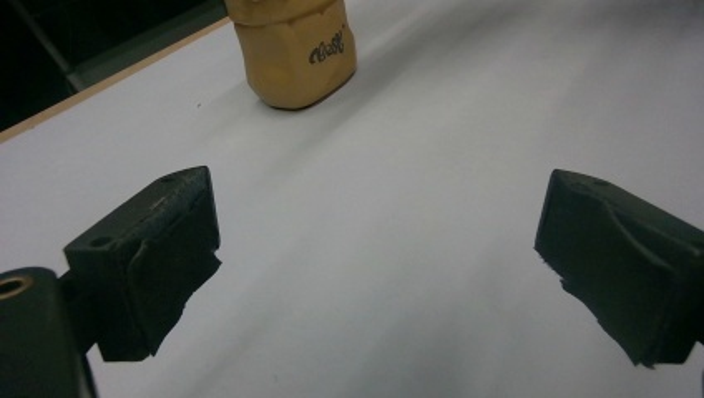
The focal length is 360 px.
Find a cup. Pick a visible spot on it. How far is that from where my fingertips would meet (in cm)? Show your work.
Where the fingertips would meet: pixel (384, 205), depth: about 11.2 cm
Cup: pixel (296, 50), depth: about 22.9 cm
Ahead = object depth - fingertip depth = 22.9 - 11.2 = 11.7 cm
Right of the fingertips: about -4.5 cm
Down from the fingertips: about -9.7 cm
Straight-line distance = sqrt(ahead^2 + right^2 + down^2) = sqrt(11.7^2 + (-4.5)^2 + (-9.7)^2) = 15.9 cm
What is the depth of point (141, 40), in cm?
147.9
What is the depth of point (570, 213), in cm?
8.2
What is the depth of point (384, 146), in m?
0.212
